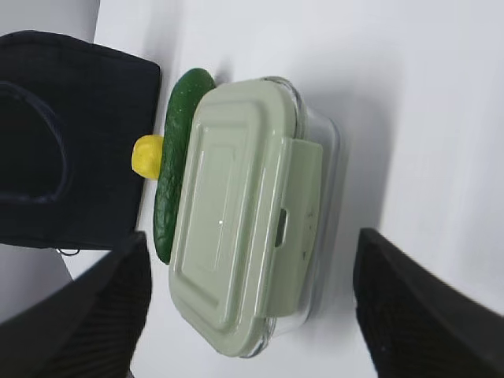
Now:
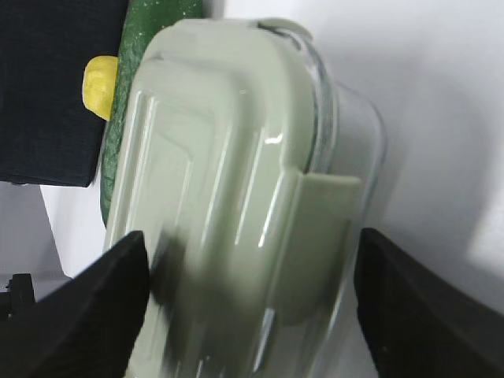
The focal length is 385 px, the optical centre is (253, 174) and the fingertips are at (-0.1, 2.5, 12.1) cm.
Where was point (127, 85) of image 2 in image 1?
[173, 142]
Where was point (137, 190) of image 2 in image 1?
[198, 175]
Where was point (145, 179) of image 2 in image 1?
[204, 170]
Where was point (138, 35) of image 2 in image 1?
[179, 110]
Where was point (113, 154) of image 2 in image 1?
[164, 192]
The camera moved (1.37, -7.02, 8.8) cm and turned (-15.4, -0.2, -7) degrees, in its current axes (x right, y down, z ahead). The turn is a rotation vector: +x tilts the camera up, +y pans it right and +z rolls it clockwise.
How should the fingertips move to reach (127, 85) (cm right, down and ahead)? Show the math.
In image 1: (173, 142)
Lens distortion: small
With the camera's turn undone = (173, 142) rotated by (15.4, 0.2, 7) degrees = (181, 23)
Parallax in y = 23 - 85 = -62 px
Pixels from centre = 23 - 174 = -151 px
Depth = (focal length × move down - pixels from centre × move ahead) / parallax = (385 × (-7.02) - (-151) × 8.8) / (-62) = (-2702.7 - (-1328.8)) / (-62) = -1373.9 / (-62) = 22.2 cm
Right of the camera = (x - centre x) × depth / focal length = (127 - 253) × 22.2 / 385 = -7.3 cm
Down from the camera = (y - centre y) × depth / focal length = (85 - 174) × 22.2 / 385 = -5.1 cm
Offset = (right, down, depth) - fingertips = (-7.3, -5.1, 22.2) - (-0.1, 2.5, 12.1) = (-7.2, -7.6, 10.1) cm
Between the fingers? no
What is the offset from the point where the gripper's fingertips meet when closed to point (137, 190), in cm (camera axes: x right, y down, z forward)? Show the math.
In image 1: (198, 175)
Lens distortion: small
With the camera's turn undone = (198, 175) rotated by (15.4, 0.2, 7) degrees = (204, 62)
Parallax in y = 62 - 190 = -128 px
Pixels from centre = 62 - 174 = -112 px
Depth = (focal length × move down - pixels from centre × move ahead) / parallax = (385 × (-7.02) - (-112) × 8.8) / (-128) = (-2702.7 - (-985.6)) / (-128) = -1717.1 / (-128) = 13.4 cm
Right of the camera = (x - centre x) × depth / focal length = (137 - 253) × 13.4 / 385 = -4.0 cm
Down from the camera = (y - centre y) × depth / focal length = (190 - 174) × 13.4 / 385 = 0.6 cm
Offset = (right, down, depth) - fingertips = (-4.0, 0.6, 13.4) - (-0.1, 2.5, 12.1) = (-3.9, -1.9, 1.3) cm
Between the fingers? no
